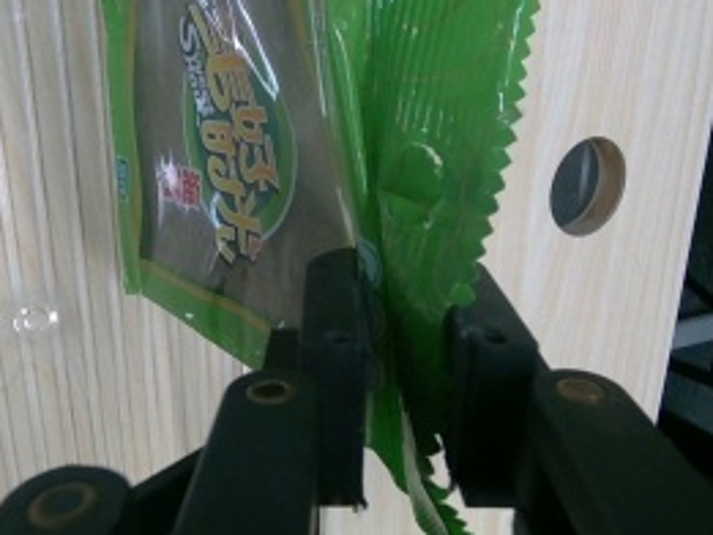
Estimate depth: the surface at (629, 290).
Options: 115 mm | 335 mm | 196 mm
335 mm
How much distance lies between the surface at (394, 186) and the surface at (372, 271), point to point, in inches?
0.6 in
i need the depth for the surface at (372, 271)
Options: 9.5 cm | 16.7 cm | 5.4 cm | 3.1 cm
9.5 cm
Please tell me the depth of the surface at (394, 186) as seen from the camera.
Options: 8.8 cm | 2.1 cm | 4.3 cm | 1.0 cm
8.8 cm
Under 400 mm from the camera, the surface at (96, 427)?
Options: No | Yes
Yes
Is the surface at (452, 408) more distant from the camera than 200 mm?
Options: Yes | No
No
